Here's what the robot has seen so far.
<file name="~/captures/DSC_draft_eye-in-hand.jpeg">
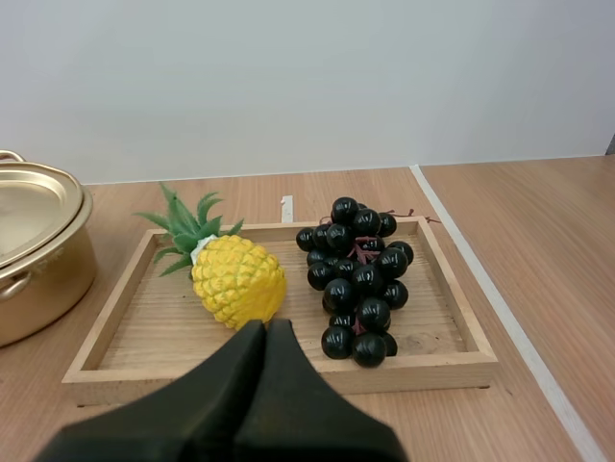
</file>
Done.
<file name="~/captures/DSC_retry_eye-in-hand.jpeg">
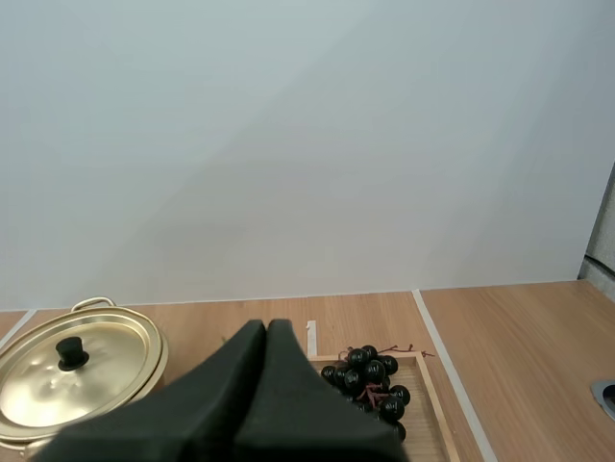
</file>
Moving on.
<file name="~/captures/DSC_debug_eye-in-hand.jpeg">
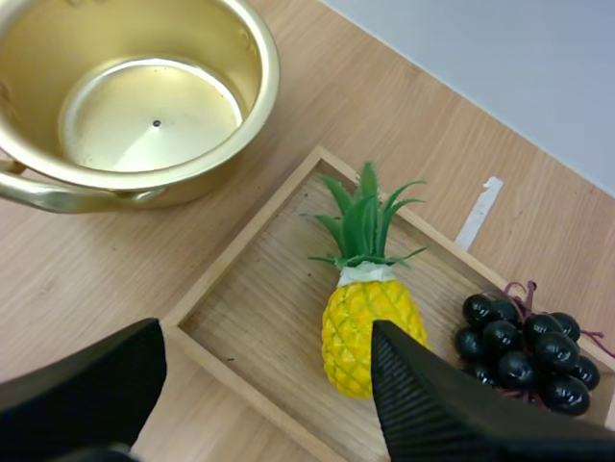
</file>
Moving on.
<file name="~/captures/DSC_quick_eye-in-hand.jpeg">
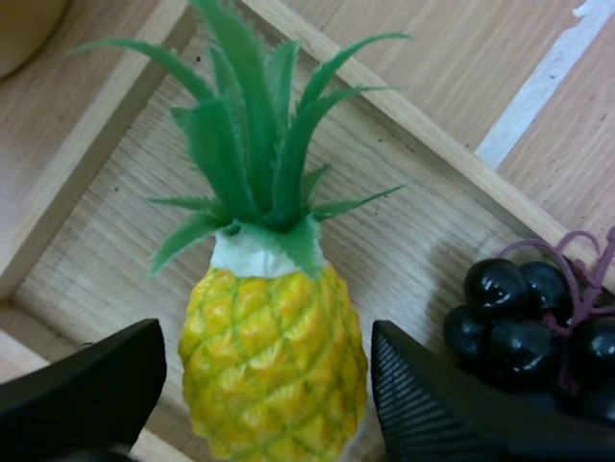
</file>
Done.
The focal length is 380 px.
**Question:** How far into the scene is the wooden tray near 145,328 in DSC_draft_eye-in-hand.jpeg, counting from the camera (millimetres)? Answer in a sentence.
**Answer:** Looking through the camera, the wooden tray near 145,328 in DSC_draft_eye-in-hand.jpeg is about 271 mm away.

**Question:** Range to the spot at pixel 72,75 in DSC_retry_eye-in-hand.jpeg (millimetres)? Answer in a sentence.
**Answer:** The spot at pixel 72,75 in DSC_retry_eye-in-hand.jpeg sits 431 mm from the camera.

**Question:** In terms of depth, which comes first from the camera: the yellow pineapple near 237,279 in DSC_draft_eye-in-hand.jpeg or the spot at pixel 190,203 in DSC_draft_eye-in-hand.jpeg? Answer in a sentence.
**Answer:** For the yellow pineapple near 237,279 in DSC_draft_eye-in-hand.jpeg versus the spot at pixel 190,203 in DSC_draft_eye-in-hand.jpeg, closer to the camera is the yellow pineapple near 237,279 in DSC_draft_eye-in-hand.jpeg.

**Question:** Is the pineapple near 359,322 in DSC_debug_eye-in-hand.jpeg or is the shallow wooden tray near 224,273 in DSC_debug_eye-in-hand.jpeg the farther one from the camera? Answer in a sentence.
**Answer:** Of the pair the pineapple near 359,322 in DSC_debug_eye-in-hand.jpeg and the shallow wooden tray near 224,273 in DSC_debug_eye-in-hand.jpeg, the one farther out is the shallow wooden tray.

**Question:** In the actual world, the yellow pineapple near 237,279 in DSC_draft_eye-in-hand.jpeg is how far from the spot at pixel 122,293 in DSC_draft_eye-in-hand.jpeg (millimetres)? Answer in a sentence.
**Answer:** The yellow pineapple near 237,279 in DSC_draft_eye-in-hand.jpeg and the spot at pixel 122,293 in DSC_draft_eye-in-hand.jpeg are 110 mm apart.

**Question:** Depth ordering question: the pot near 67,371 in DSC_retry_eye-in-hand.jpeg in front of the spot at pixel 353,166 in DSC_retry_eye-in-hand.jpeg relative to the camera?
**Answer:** yes

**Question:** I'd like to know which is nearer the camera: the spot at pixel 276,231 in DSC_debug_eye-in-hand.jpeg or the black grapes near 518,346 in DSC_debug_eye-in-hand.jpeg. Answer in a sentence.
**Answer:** Of the black grapes near 518,346 in DSC_debug_eye-in-hand.jpeg and the spot at pixel 276,231 in DSC_debug_eye-in-hand.jpeg, the one nearer the lens is the black grapes near 518,346 in DSC_debug_eye-in-hand.jpeg.

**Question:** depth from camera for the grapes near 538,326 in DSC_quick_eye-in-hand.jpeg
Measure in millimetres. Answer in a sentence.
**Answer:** The camera sees the grapes near 538,326 in DSC_quick_eye-in-hand.jpeg at a depth of 118 mm.

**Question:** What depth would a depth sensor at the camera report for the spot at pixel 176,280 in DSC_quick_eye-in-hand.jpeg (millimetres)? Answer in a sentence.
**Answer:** The estimated depth of the spot at pixel 176,280 in DSC_quick_eye-in-hand.jpeg from the camera is 149 mm.

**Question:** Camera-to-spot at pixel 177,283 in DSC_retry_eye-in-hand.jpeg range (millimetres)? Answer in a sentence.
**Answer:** By my estimate, the spot at pixel 177,283 in DSC_retry_eye-in-hand.jpeg is 575 mm from the camera.

